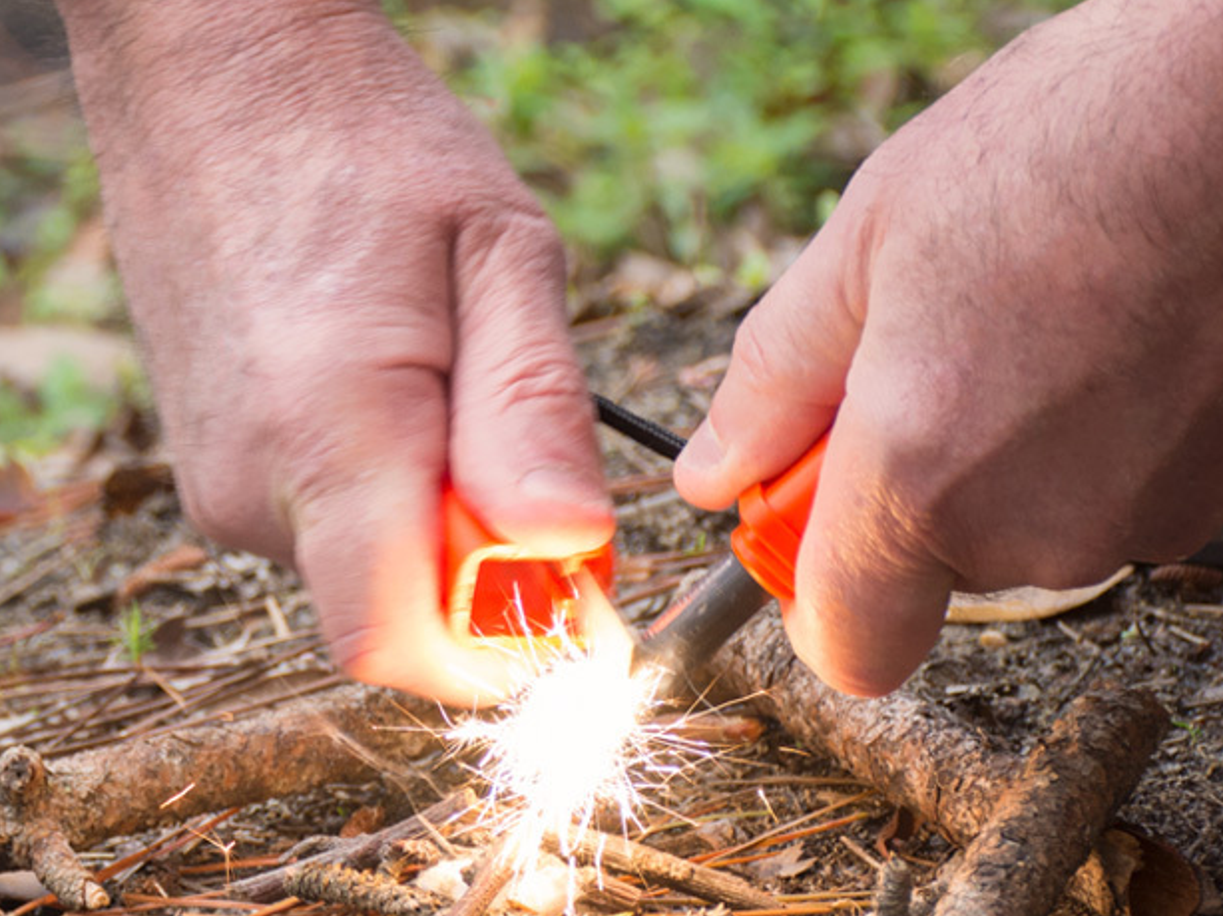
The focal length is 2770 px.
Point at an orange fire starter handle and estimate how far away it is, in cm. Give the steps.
Position in the image: (510, 580)
Endpoints: (445, 558), (608, 590)
Size in the image = √((608 - 445)² + (590 - 558)²) = 166 px
Actual size ≈ 3.3 cm
Distance from the camera = focal length × actual size / size in the image = 2770 × 3.3 / 166 = 55.1 cm
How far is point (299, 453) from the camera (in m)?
0.534
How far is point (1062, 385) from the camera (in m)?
0.498
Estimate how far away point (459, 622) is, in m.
0.546
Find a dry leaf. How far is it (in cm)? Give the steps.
Position in the image: (1024, 602)
Endpoints: (943, 616), (1134, 570)
Size in the image = √((1134 - 943)² + (616 - 570)²) = 196 px
Actual size ≈ 5.0 cm
Distance from the camera = focal length × actual size / size in the image = 2770 × 5.0 / 196 = 70.7 cm
